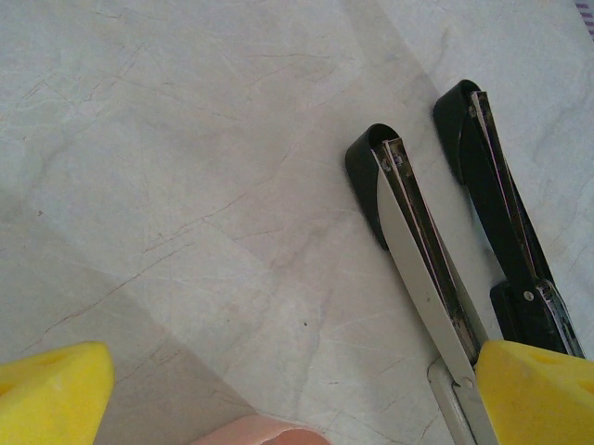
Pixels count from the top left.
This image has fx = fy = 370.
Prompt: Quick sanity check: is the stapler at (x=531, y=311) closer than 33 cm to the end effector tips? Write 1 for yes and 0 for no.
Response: 1

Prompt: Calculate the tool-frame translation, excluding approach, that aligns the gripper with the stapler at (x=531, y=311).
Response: 15.0 cm to the right; 7.7 cm down

